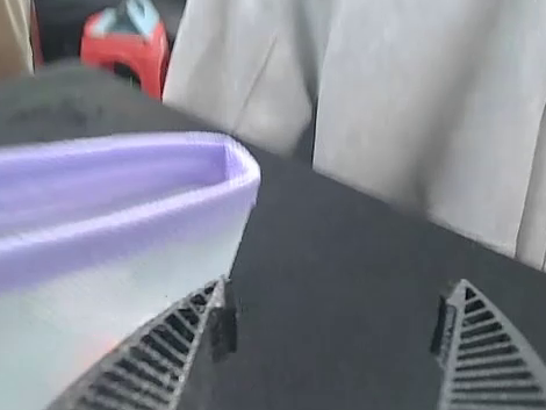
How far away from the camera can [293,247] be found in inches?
18.18

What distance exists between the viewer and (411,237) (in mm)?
487

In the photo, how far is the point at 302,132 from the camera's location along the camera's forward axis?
733mm

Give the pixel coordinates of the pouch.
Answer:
(59, 263)

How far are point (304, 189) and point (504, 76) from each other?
0.255 m

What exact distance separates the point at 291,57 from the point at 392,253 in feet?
1.103

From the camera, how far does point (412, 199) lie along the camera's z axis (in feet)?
2.179

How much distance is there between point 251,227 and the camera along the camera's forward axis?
1.584ft

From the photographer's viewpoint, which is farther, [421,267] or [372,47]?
[372,47]

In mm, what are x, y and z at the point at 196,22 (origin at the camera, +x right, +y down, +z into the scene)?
(-106, -254, 724)

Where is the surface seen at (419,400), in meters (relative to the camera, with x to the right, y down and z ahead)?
(0.096, 0.128, 0.345)

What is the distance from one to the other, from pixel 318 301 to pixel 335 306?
0.013 meters

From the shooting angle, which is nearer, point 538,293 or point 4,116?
point 538,293

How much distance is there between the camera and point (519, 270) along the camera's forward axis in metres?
0.459

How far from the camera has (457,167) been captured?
63.2 centimetres

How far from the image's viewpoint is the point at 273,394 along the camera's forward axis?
0.340 m

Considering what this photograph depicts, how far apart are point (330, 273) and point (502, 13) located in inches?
13.71
